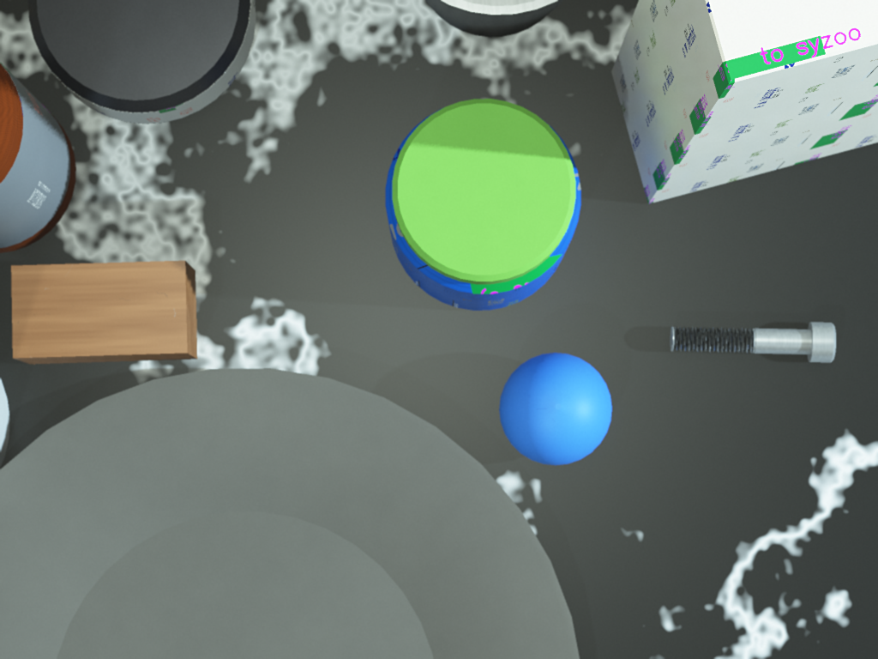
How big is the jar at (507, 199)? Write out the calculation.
True size: about 7.1 cm
Edge pixels: (388, 221), (579, 186)
Size in the image = sqrt((579 - 388)^2 + (221 - 186)^2) = 194 px
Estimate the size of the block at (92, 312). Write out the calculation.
True size: about 6.9 cm
Edge pixels: (12, 315), (196, 309)
Size in the image = sqrt((196 - 12)^2 + (315 - 309)^2) = 184 px
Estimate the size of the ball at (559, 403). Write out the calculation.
True size: about 4.2 cm
Edge pixels: (516, 448), (594, 369)
Size in the image = sqrt((594 - 516)^2 + (448 - 369)^2) = 111 px
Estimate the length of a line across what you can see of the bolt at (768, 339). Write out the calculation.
True size: about 6.3 cm
Edge pixels: (670, 336), (835, 342)
Size in the image = sqrt((835 - 670)^2 + (342 - 336)^2) = 165 px
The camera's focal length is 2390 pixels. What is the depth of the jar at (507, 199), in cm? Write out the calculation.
Depth = focal length * true size / size in the image = 2390 * 7.1 / 194 = 87.5 cm
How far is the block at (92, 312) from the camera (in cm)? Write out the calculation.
Depth = focal length * true size / size in the image = 2390 * 6.9 / 184 = 89.6 cm
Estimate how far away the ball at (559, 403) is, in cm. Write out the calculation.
Depth = focal length * true size / size in the image = 2390 * 4.2 / 111 = 90.4 cm
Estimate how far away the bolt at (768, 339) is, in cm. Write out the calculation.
Depth = focal length * true size / size in the image = 2390 * 6.3 / 165 = 91.3 cm
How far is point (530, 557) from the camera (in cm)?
91.0
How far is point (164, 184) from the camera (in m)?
0.938
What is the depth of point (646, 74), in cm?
84.0
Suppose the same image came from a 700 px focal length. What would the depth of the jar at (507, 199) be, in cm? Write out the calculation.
Depth = focal length * true size / size in the image = 700 * 7.1 / 194 = 25.6 cm
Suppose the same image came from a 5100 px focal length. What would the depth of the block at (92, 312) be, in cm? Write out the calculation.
Depth = focal length * true size / size in the image = 5100 * 6.9 / 184 = 191.2 cm
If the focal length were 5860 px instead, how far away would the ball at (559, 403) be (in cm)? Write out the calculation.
Depth = focal length * true size / size in the image = 5860 * 4.2 / 111 = 221.7 cm
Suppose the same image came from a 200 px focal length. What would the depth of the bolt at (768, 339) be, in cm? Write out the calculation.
Depth = focal length * true size / size in the image = 200 * 6.3 / 165 = 7.6 cm
